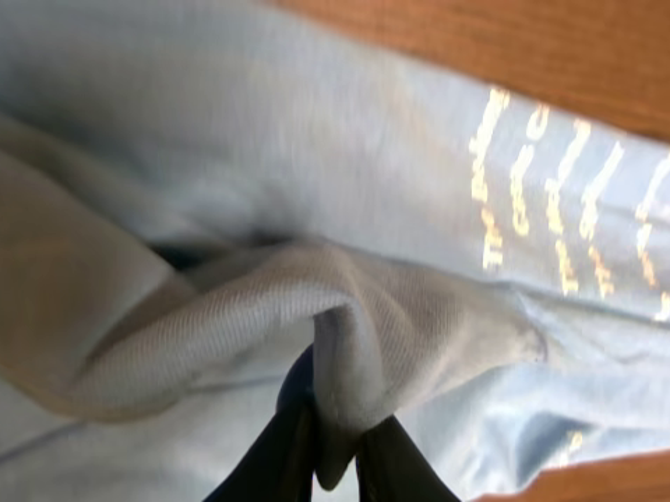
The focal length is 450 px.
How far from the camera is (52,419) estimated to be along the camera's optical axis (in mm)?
152

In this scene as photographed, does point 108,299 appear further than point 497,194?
No

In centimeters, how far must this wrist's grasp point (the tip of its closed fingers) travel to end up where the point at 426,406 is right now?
11.7

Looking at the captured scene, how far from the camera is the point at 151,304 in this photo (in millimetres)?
146

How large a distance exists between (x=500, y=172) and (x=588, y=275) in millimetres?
70

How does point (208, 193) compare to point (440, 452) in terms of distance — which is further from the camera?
point (440, 452)

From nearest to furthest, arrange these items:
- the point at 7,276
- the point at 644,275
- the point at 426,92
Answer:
1. the point at 7,276
2. the point at 426,92
3. the point at 644,275

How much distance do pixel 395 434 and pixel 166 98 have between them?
4.80 inches

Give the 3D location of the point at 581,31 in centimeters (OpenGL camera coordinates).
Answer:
(9.8, 8.7, -17.8)

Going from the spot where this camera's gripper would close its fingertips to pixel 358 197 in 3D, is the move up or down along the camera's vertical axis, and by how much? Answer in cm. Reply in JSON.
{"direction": "up", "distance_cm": 5.4}

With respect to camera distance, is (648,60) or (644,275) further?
(644,275)

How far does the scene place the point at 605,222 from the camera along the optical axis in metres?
0.20

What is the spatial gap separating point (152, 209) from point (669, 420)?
0.29 meters

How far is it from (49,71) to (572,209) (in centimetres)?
20.3

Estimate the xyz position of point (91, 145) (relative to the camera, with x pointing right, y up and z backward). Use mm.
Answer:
(-76, 33, -141)

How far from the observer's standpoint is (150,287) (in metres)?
0.15

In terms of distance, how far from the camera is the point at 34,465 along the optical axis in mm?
155

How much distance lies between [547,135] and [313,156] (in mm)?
99

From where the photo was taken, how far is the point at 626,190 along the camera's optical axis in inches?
8.00

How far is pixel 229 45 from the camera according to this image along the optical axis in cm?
14.4

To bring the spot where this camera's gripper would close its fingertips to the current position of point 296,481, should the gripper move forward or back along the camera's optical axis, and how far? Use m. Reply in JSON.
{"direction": "back", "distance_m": 0.028}

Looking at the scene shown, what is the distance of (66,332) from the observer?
5.51 inches

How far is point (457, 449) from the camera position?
0.680ft

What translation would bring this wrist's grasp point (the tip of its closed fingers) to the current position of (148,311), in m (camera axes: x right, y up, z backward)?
(-0.060, 0.014, -0.051)

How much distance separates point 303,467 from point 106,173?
0.372 feet

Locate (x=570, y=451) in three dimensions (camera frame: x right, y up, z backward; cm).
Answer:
(12.4, -10.5, -23.5)

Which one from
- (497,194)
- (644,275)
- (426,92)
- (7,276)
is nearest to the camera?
(7,276)
